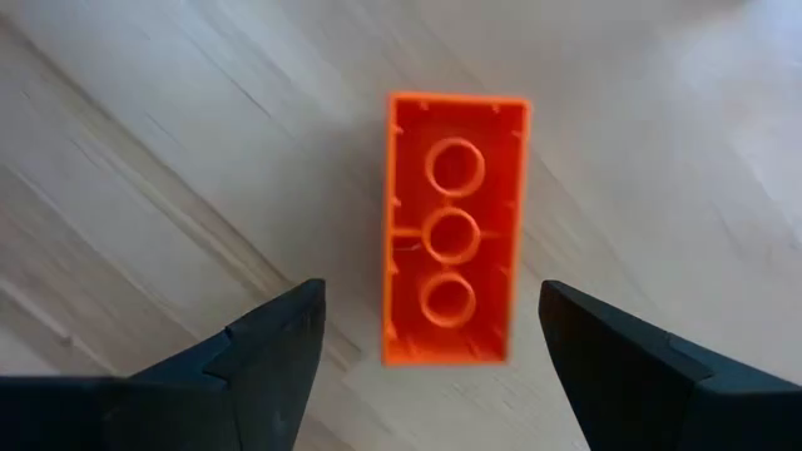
How much distance separates the camera from the orange block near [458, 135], in m?
Answer: 0.093 metres
Based on the wrist camera, what up or down move of the end effector aligns it with the orange block, in m?
Answer: up 0.044 metres
how far sideways is the orange block from the tool tip
Give it in m.
Answer: right 0.002 metres
